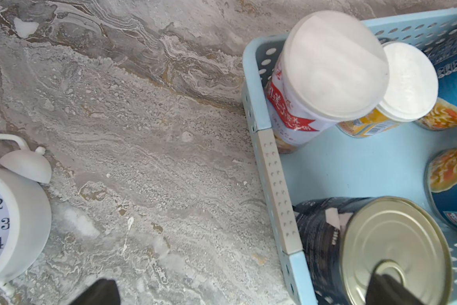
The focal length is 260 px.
I'd like to know the vertical offset, gripper frame, from my fingers' line to the white-lidded can near (327, 84). [metres] -> up by 0.043
Should you shift left or right to be lined up with the dark can near (361, 235)? -> right
left or right to line up w/ the white-lidded can near (327, 84)? -> right
Tell me whether the basket near (374, 166) is left or right of the end effector. -> right
